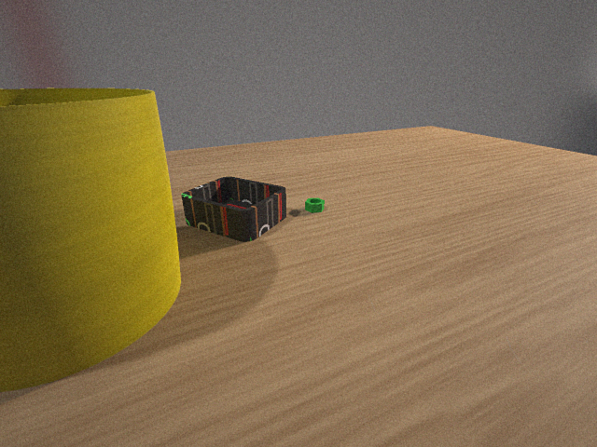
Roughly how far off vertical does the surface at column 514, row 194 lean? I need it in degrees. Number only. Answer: 90
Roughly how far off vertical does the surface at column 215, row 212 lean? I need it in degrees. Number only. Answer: 0
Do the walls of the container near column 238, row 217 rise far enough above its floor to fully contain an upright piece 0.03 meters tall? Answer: No.
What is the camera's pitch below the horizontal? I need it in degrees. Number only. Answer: 26
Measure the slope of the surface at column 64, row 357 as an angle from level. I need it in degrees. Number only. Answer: 85
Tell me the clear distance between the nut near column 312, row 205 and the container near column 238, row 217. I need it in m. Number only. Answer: 0.02
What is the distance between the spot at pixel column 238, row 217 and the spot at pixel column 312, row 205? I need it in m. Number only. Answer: 0.08
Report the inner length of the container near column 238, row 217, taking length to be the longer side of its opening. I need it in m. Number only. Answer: 0.06
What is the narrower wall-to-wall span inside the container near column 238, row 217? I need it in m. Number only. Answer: 0.05
